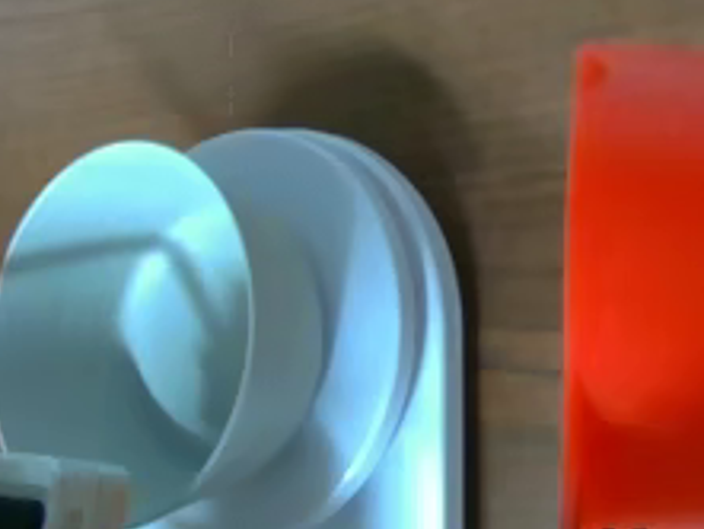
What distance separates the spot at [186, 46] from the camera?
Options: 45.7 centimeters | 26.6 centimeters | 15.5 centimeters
45.7 centimeters
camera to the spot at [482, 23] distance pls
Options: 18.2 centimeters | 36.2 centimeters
36.2 centimeters
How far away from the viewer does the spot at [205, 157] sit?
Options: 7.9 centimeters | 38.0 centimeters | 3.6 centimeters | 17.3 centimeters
38.0 centimeters
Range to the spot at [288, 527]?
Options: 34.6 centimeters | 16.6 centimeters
34.6 centimeters
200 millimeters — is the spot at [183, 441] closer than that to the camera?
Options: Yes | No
No
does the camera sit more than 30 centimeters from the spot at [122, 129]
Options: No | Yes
Yes
